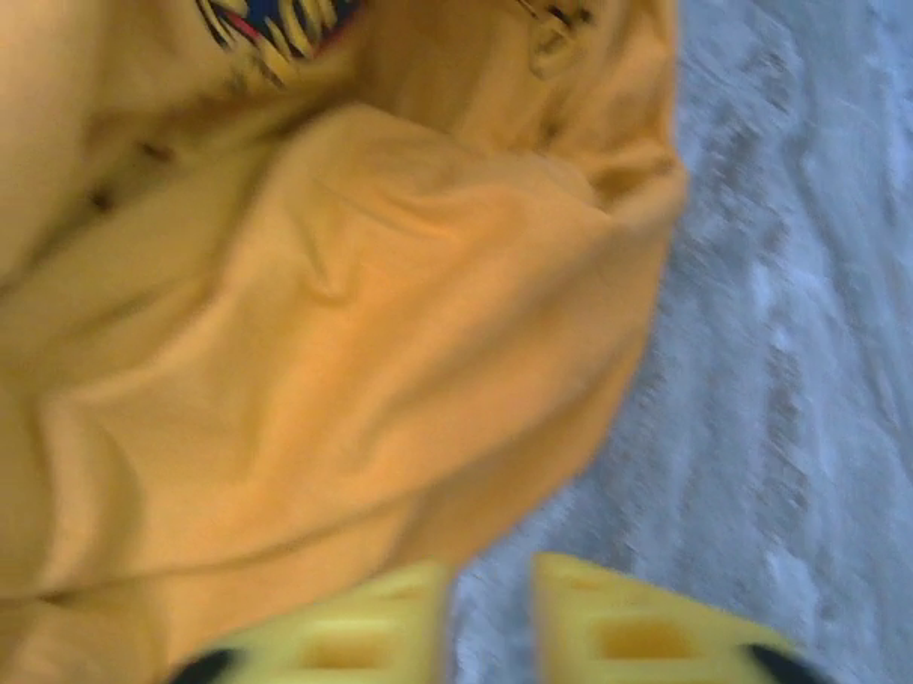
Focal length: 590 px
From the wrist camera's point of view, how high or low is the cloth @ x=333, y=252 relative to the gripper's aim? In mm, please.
About 19mm up.
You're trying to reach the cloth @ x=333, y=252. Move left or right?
I'd say left.
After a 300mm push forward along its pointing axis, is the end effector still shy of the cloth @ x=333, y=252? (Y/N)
N
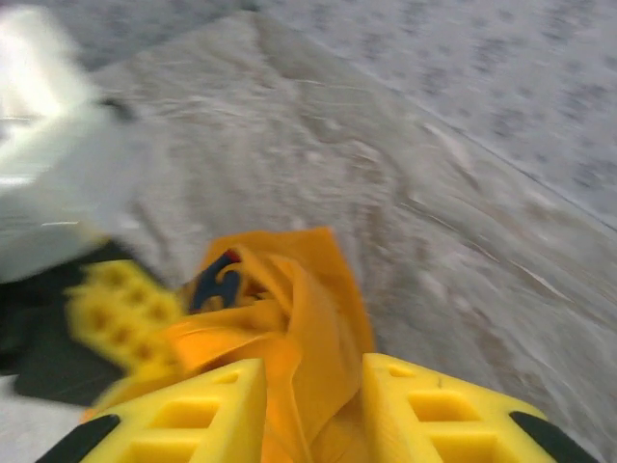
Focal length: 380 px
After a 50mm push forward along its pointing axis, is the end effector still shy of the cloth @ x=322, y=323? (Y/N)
Y
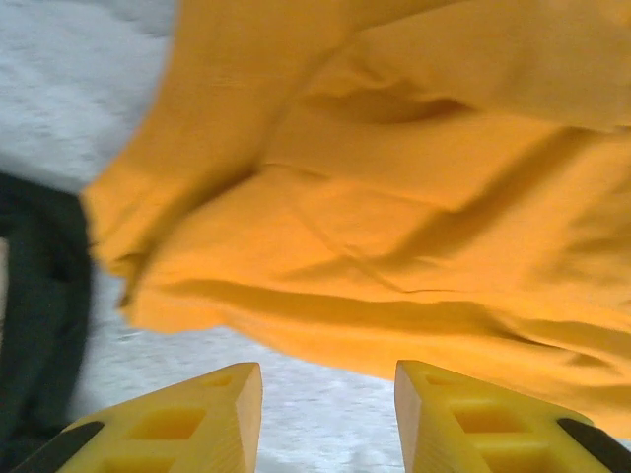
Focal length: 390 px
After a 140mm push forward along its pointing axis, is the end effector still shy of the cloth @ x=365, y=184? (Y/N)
N
